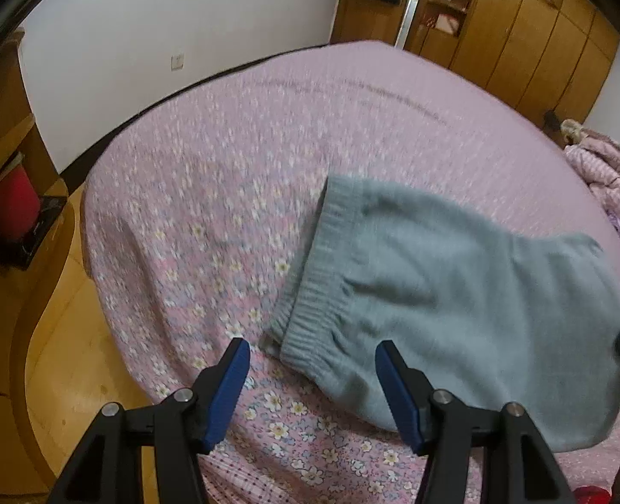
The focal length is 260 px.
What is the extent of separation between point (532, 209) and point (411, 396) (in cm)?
39.9

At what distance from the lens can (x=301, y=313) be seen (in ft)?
0.496

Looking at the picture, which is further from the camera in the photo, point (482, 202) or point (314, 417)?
point (482, 202)

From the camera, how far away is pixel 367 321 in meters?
0.151

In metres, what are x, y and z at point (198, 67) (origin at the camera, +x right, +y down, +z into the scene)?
(-0.675, -1.151, 1.232)

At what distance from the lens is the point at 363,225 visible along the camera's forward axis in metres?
0.181

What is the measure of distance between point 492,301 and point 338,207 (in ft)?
0.478

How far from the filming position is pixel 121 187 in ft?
0.663

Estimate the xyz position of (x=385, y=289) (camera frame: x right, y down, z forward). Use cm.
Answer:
(4.8, 2.4, 16.2)

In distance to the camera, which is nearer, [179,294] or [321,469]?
[321,469]

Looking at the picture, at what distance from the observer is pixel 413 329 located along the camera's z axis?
0.507 feet

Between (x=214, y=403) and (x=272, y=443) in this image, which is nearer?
(x=214, y=403)

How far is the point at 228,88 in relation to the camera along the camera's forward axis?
332mm

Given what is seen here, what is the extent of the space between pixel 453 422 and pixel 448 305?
0.125m

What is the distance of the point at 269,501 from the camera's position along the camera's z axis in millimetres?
108

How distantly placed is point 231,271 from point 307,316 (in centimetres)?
6.2

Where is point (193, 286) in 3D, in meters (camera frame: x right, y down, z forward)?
(-0.081, 0.023, 0.170)

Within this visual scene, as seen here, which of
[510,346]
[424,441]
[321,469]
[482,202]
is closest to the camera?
[424,441]

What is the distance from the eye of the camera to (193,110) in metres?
0.278

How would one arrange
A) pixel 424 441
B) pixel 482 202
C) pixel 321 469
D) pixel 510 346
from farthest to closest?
pixel 482 202, pixel 510 346, pixel 321 469, pixel 424 441

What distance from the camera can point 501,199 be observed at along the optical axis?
0.917 ft

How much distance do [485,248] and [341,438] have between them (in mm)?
188

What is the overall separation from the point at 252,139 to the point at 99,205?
0.169 meters
